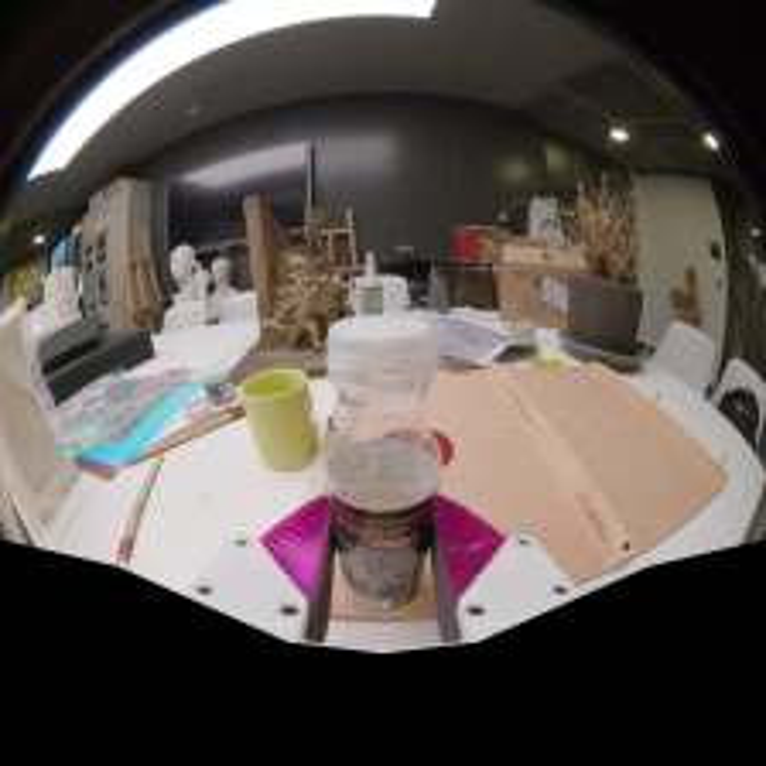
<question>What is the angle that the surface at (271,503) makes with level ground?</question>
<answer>0 deg</answer>
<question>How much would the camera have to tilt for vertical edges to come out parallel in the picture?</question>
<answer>24 deg</answer>
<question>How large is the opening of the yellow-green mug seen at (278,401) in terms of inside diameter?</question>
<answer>2.9 inches</answer>
